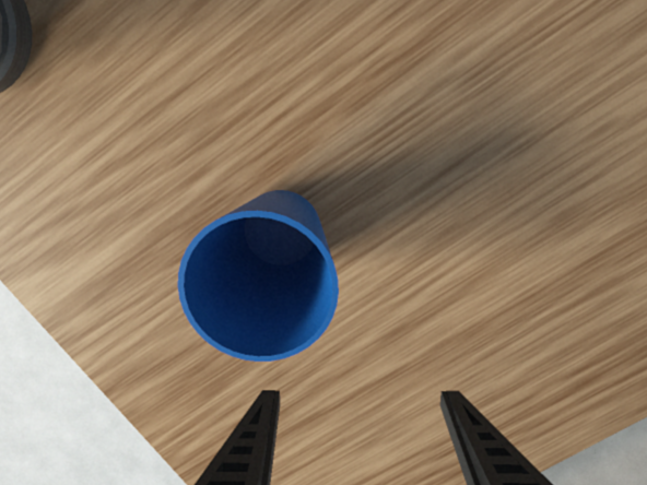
### Give me the range from the camera to the point at column 60, row 199.
A: 22 centimetres B: 36 centimetres C: 58 centimetres
B

### How far off is the cup at column 260, row 279 from the point at column 60, row 199?
A: 15 centimetres B: 23 centimetres
A

### Taking depth into account, what's the distance between the point at column 639, row 413 and the point at column 602, row 123?
A: 47 centimetres B: 22 centimetres
B

### Find the depth of the point at column 602, row 123.
A: 34 centimetres B: 18 centimetres C: 9 centimetres D: 64 centimetres
A

### Looking at this photo, is the point at column 329, row 90 farther from the camera than the point at column 619, row 462?
A: No B: Yes
A

### Report the depth value at the cup at column 260, row 279.
A: 22 centimetres B: 34 centimetres C: 53 centimetres D: 81 centimetres
B

### Guess how far the point at column 639, row 413 is from the lens.
A: 40 centimetres B: 65 centimetres
A

### Please tell me the depth of the point at column 498, row 322 as seen from the camera.
A: 38 centimetres B: 74 centimetres
A

